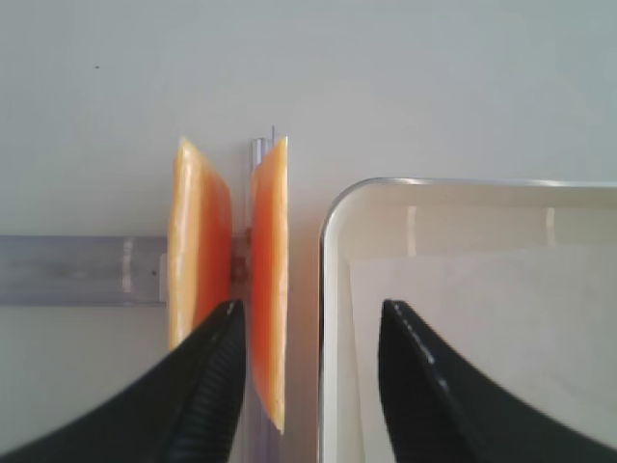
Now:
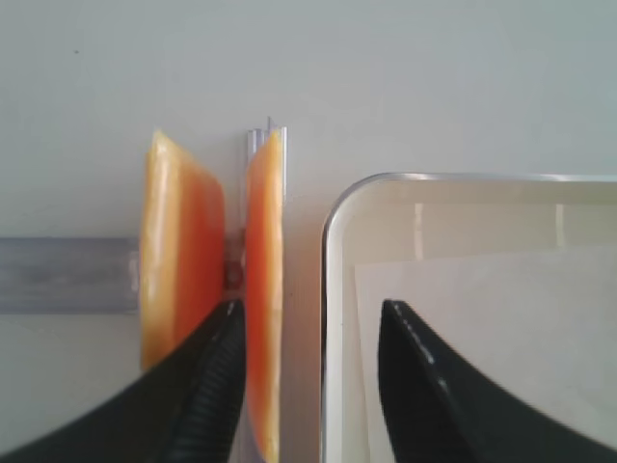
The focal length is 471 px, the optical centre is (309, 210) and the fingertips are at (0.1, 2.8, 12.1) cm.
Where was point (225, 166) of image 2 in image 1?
[230, 172]
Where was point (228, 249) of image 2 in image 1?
[234, 246]
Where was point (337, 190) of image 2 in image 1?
[333, 193]
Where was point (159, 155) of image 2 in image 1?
[185, 158]
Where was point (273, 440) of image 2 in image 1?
[279, 402]
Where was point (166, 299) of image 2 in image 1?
[190, 289]
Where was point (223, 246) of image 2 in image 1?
[230, 243]
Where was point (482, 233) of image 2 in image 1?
[471, 233]
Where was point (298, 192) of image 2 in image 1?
[296, 195]
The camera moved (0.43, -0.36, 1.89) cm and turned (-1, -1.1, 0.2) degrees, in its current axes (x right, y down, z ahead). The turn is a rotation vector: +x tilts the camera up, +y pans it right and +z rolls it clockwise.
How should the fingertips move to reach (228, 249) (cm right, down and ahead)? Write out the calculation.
Match in image 1: (234, 246)
Lens distortion: small
Without the rotation = (234, 246) rotated by (1, 1.1, -0.2) degrees = (243, 238)
Parallax in x = 243 - 228 = 15 px
Pixels from centre = 243 - 309 = -66 px
Depth = (focal length * move right - pixels from centre * move ahead) / parallax = (471 * 0.43 - (-66) * 1.89) / 15 = (202.53 - (-124.74)) / 15 = 327.27 / 15 = 21.8 cm
Right of the camera = (x - centre x) * depth / focal length = (228 - 309) * 21.8 / 471 = -3.7 cm
Down from the camera = (y - centre y) * depth / focal length = (249 - 210) * 21.8 / 471 = 1.8 cm
From the fingertips = (right, down, depth) - fingertips = (-3.7, 1.8, 21.8) - (0.1, 2.8, 12.1) = (-3.8, -1.0, 9.7) cm
Between the fingers? no
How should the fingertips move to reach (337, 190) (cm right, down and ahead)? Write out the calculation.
Match in image 1: (333, 193)
Lens distortion: small
Without the rotation = (333, 193) rotated by (1, 1.1, -0.2) degrees = (342, 185)
Parallax in x = 342 - 337 = 5 px, too small to triangulate
Depth by eye ~ 22.0 cm
Right of the camera = (x - centre x) * depth / focal length = (337 - 309) * 22.0 / 471 = 1.3 cm
Down from the camera = (y - centre y) * depth / focal length = (190 - 210) * 22.0 / 471 = -0.9 cm
From the fingertips = (right, down, depth) - fingertips = (1.3, -0.9, 22.0) - (0.1, 2.8, 12.1) = (1.2, -3.7, 9.9) cm
Between the fingers? no
